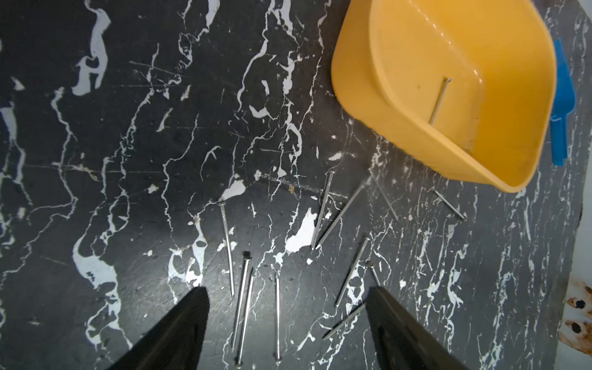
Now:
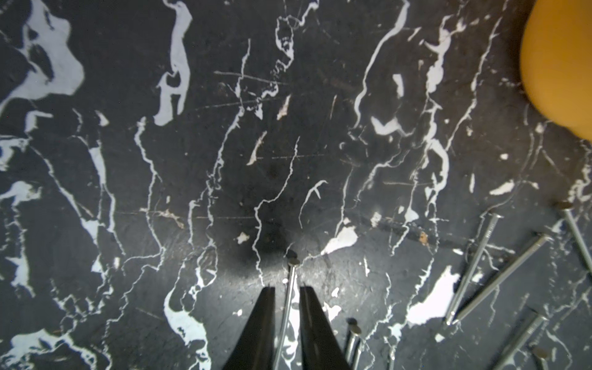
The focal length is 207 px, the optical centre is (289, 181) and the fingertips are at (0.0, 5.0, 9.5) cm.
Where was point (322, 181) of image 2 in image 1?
[217, 146]
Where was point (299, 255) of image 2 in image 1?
[201, 202]
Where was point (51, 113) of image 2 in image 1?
out of view
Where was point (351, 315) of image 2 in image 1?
[244, 248]
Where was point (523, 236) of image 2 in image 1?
[351, 187]
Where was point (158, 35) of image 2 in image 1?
[80, 28]
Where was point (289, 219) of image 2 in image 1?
[192, 173]
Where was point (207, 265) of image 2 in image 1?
[119, 212]
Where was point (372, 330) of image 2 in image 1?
[261, 259]
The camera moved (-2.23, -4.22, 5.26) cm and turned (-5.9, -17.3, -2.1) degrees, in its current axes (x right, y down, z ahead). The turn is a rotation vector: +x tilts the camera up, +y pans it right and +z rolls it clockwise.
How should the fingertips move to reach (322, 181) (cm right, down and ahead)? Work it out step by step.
In image 1: (217, 146)
Lens distortion: small
With the camera's turn undone = (217, 146) rotated by (5.9, 17.3, 2.1) degrees = (283, 125)
Parallax in y = 125 - 181 = -56 px
Pixels from centre = 125 - 181 = -56 px
Depth = (focal length * move down - pixels from centre * move ahead) / parallax = (207 * (-4.22) - (-56) * 5.26) / (-56) = (-873.54 - (-294.56)) / (-56) = -578.98 / (-56) = 10.3 cm
Right of the camera = (x - centre x) * depth / focal length = (322 - 289) * 10.3 / 207 = 1.6 cm
Down from the camera = (y - centre y) * depth / focal length = (181 - 181) * 10.3 / 207 = 0.0 cm
From the fingertips = (right, down, depth) - fingertips = (1.6, 0.0, 10.3) - (0.0, 5.0, 9.5) = (1.6, -5.0, 0.8) cm
Between the fingers? no
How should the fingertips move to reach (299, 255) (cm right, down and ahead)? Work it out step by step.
In image 1: (201, 202)
Lens distortion: small
With the camera's turn undone = (201, 202) rotated by (5.9, 17.3, 2.1) degrees = (268, 178)
Parallax in y = 178 - 255 = -77 px
Pixels from centre = 178 - 181 = -3 px
Depth = (focal length * move down - pixels from centre * move ahead) / parallax = (207 * (-4.22) - (-3) * 5.26) / (-77) = (-873.54 - (-15.78)) / (-77) = -857.76 / (-77) = 11.1 cm
Right of the camera ~ 0.6 cm
Down from the camera ~ 3.8 cm
From the fingertips = (right, down, depth) - fingertips = (0.6, 3.8, 11.1) - (0.0, 5.0, 9.5) = (0.6, -1.2, 1.6) cm
Between the fingers? no
